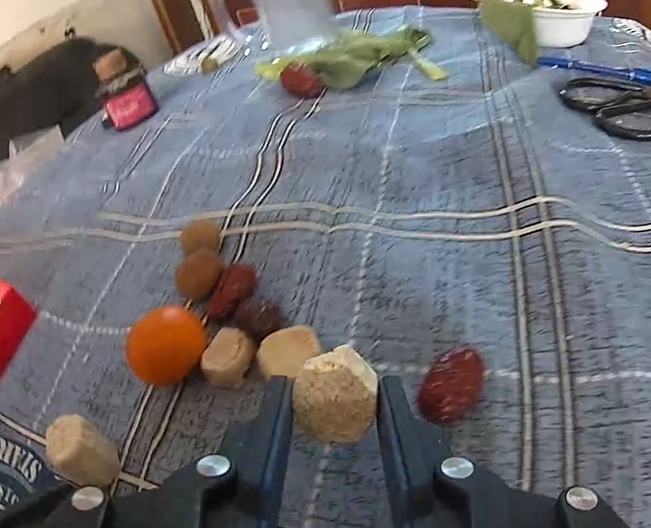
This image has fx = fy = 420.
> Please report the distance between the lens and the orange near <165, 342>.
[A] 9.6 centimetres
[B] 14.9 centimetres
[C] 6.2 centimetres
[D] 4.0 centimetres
B
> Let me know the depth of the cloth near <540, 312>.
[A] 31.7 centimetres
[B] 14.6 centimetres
B
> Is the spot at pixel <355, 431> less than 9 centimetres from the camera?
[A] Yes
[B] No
B
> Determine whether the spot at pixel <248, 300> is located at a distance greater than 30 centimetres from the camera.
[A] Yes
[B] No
B
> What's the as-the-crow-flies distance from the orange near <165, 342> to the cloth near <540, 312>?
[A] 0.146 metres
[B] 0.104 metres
A
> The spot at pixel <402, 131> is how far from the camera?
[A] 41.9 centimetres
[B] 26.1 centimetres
B
